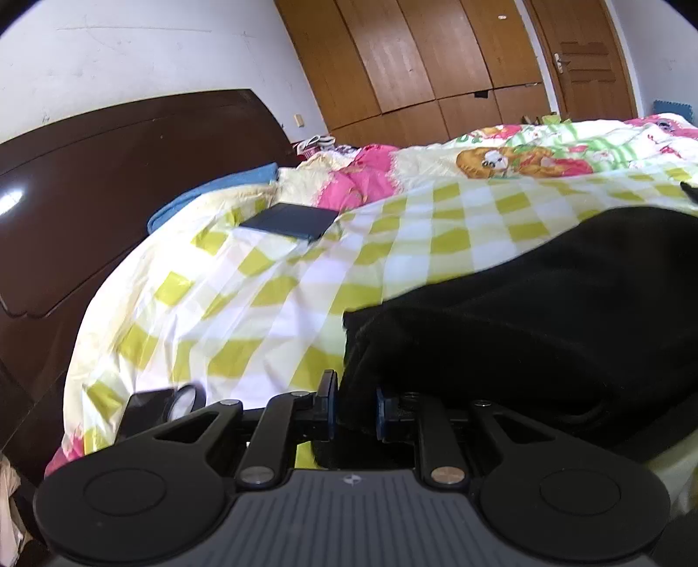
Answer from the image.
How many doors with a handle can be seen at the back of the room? One door
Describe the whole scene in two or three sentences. A bedroom is seen from a gripper-mounted camera, with the black gripper in the foreground holding or touching a piece of black fabric. A bed with a yellow and white checked cover fills the middle, with a dark flat object and some colorful bedding on it. Behind it are wooden cabinet panels, a brown door and pale walls.
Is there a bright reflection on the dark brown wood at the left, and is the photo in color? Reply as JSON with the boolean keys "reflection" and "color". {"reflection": true, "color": true}
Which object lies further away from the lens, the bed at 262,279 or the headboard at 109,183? headboard
